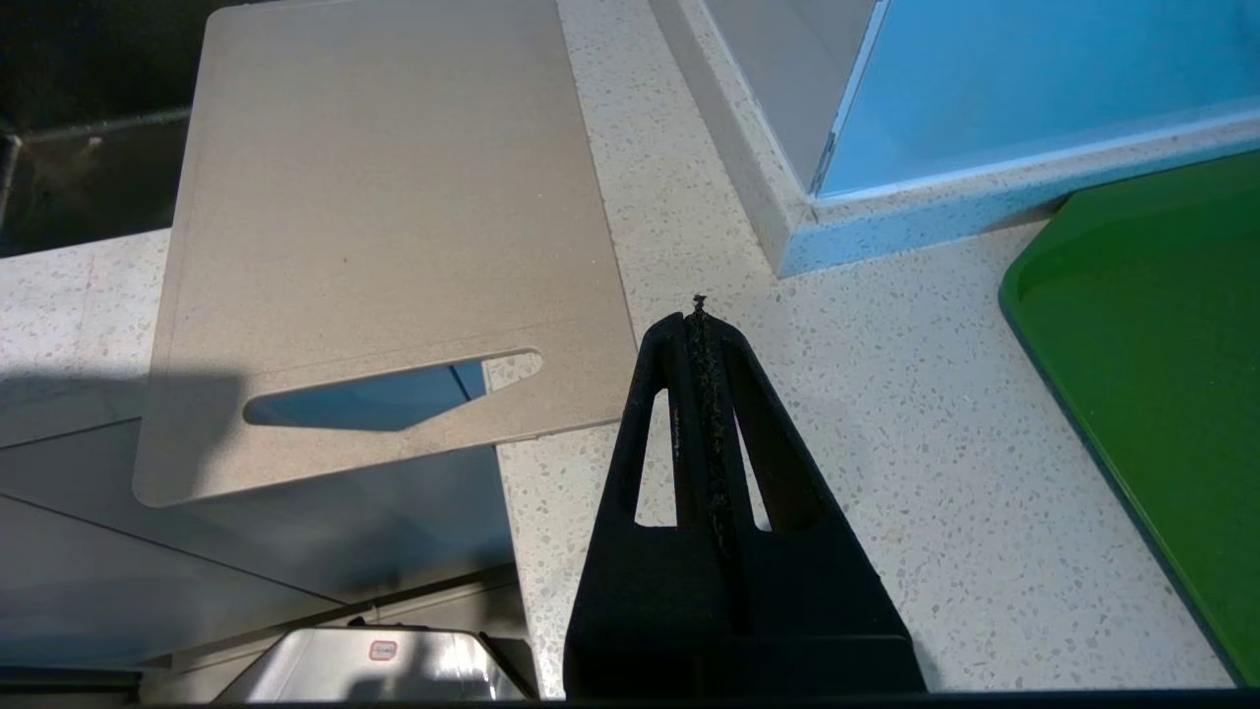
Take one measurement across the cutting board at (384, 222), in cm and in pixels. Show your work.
Actual size ≈ 25.1 cm
Edge pixels: (168, 263), (596, 183)
Size in the image = √((596 − 168)² + (263 − 183)²) = 435 px
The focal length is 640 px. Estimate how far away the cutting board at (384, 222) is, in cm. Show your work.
Distance = focal length × actual size / size in the image = 640 × 25.1 / 435 = 36.9 cm
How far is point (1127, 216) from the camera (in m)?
0.342
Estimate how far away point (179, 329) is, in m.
0.340
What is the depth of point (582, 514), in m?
0.300
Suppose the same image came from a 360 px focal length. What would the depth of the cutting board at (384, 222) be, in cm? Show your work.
Distance = focal length × actual size / size in the image = 360 × 25.1 / 435 = 20.8 cm
